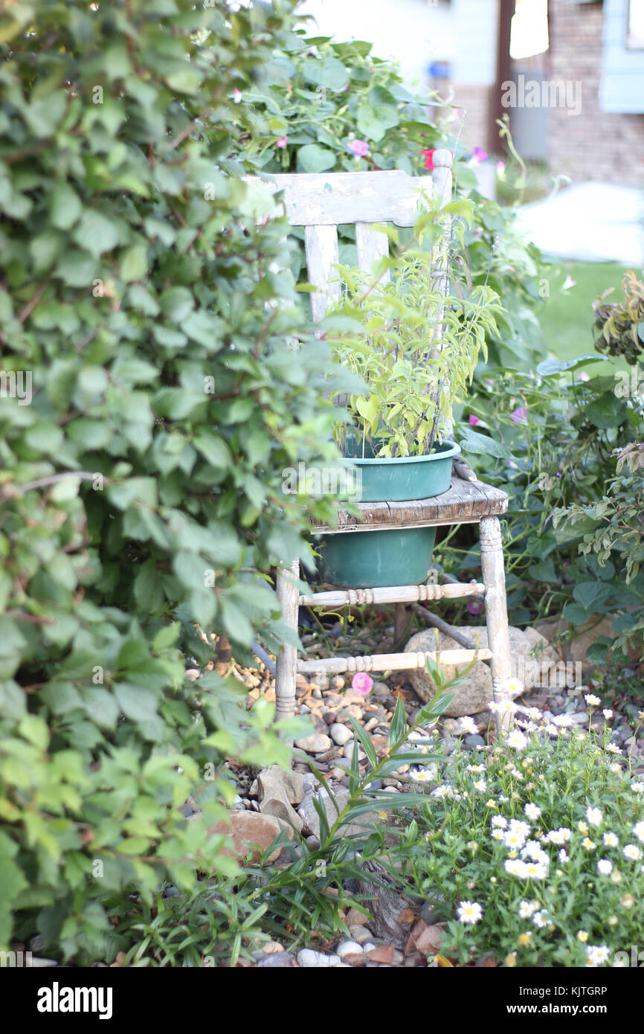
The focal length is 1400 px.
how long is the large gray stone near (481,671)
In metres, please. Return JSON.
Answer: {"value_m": 0.29}
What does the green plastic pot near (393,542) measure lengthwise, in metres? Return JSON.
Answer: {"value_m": 0.31}
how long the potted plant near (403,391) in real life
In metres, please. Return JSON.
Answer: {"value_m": 0.66}
